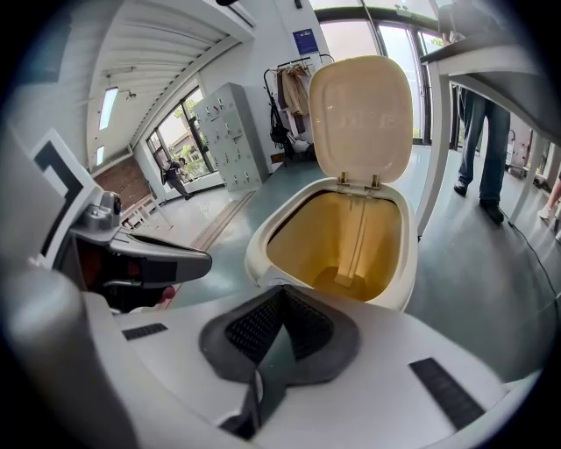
Query: Work out how far the surface at [308, 152] is from the camera's viewpoint.
Options: 1.2 m | 0.8 m | 1.8 m
Result: 1.8 m
Query: Need to know if the surface at [195, 210] is further from the camera than the surface at [199, 245].
Options: Yes | No
Result: Yes
Query: Is the surface at [181, 156] less than 2.1 m away from where the picture was taken?
Options: No | Yes
Result: No
